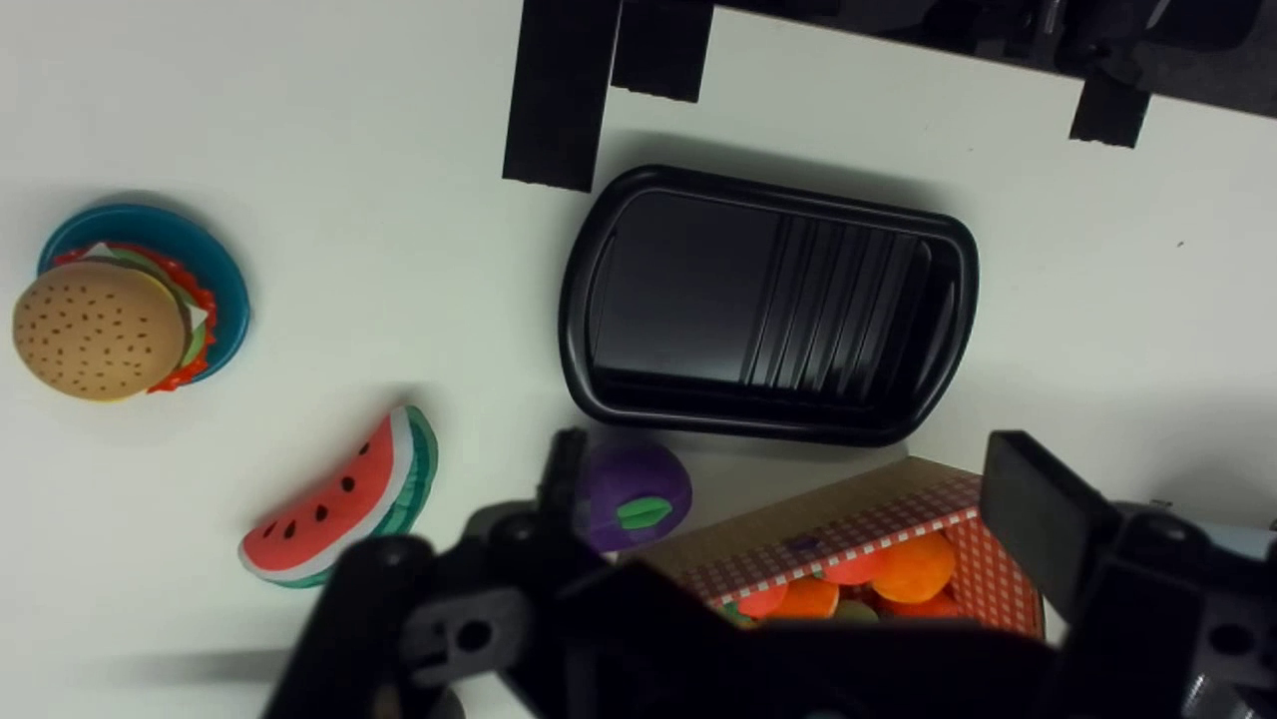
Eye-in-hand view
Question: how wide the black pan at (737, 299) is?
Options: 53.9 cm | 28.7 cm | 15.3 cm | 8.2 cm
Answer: 15.3 cm

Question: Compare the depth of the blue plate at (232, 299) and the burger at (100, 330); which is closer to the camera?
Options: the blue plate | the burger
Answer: the burger

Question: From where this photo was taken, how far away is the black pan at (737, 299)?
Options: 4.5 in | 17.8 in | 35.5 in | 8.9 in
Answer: 17.8 in

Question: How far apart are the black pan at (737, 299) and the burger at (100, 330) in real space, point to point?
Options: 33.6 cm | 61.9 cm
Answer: 33.6 cm

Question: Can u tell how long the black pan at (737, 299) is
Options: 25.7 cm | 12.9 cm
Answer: 25.7 cm

